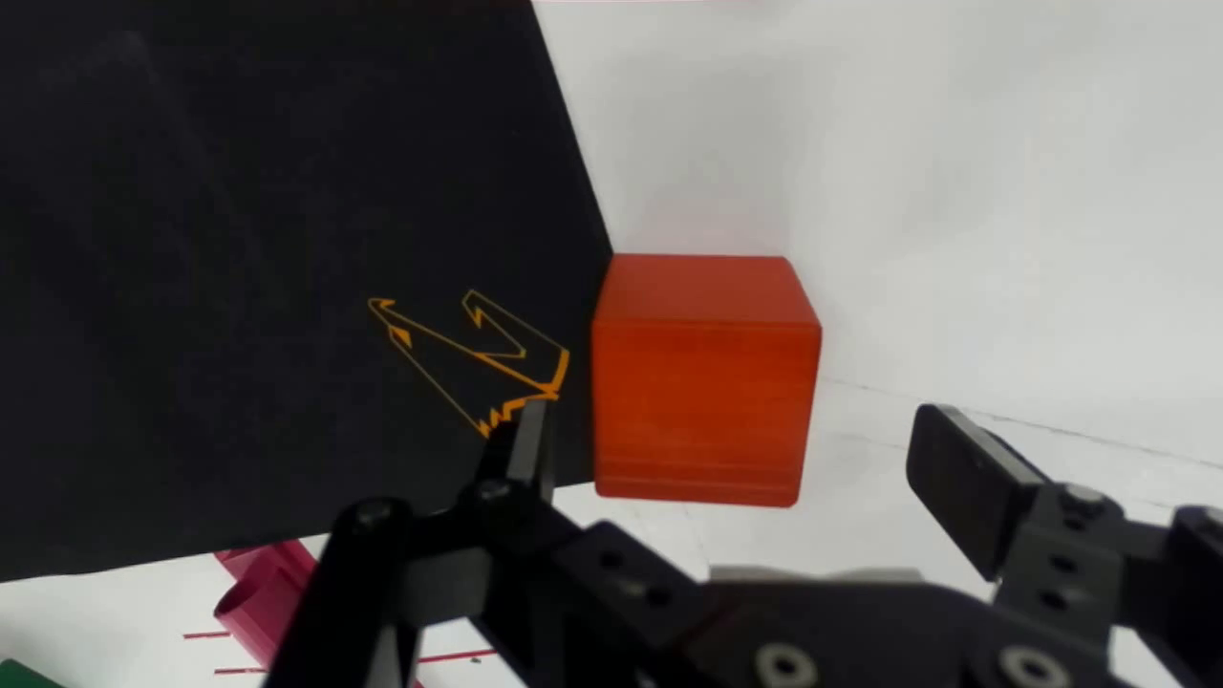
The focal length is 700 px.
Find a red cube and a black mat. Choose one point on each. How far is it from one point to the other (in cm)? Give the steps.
Red cube: pixel (705, 411), depth ≈ 16.3 cm
Black mat: pixel (287, 240), depth ≈ 21.9 cm
Difference in the image plane ≈ 13.3 cm
Depth difference = 21.9 - 16.3 = 5.6 cm
Total distance = √(difference in the image plane² + depth difference²) = √(13.3² + 5.6²) = 14.4 cm
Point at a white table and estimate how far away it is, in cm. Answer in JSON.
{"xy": [1002, 192], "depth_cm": 18.7}
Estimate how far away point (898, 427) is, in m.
0.224
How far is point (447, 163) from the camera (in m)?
0.202
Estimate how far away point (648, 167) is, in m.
0.197
